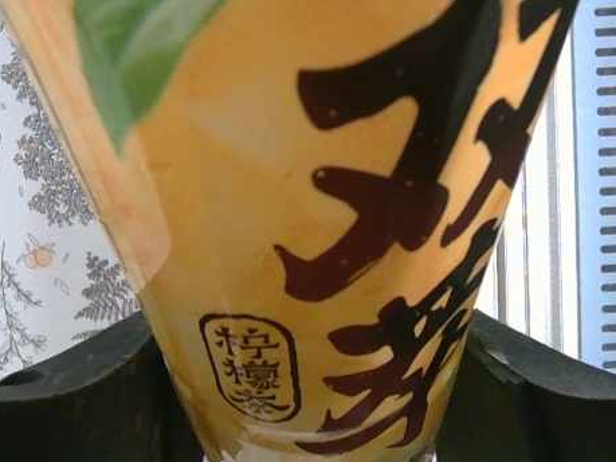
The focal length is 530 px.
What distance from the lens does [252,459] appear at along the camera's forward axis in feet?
0.30

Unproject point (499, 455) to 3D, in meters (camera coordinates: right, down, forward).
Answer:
(0.029, 0.034, 0.079)

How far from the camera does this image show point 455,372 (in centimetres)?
9.3

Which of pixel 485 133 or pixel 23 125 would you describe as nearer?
pixel 485 133

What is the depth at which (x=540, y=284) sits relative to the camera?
29.9 centimetres

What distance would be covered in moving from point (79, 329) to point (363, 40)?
1.029ft

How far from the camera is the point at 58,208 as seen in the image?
12.15 inches

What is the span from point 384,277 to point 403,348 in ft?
0.05

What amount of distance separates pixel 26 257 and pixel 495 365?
30.2 cm

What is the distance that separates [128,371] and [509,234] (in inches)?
10.23

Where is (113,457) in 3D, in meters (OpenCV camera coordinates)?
(-0.028, 0.032, 0.076)

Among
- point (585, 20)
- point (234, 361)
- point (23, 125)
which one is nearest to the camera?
point (234, 361)

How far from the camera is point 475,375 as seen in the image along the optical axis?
8.6cm

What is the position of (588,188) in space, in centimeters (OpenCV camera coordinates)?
(15.8, -2.4, 29.3)

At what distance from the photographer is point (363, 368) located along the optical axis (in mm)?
72

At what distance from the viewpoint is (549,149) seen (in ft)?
0.96

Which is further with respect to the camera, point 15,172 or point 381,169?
point 15,172

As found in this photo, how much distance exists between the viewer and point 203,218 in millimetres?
53

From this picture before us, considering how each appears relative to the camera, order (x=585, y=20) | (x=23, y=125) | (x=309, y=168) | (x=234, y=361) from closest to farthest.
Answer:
(x=309, y=168) → (x=234, y=361) → (x=585, y=20) → (x=23, y=125)

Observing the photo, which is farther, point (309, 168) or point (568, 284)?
point (568, 284)

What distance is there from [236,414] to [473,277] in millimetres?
41

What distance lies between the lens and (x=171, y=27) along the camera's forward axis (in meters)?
0.04

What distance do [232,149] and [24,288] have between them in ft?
1.03
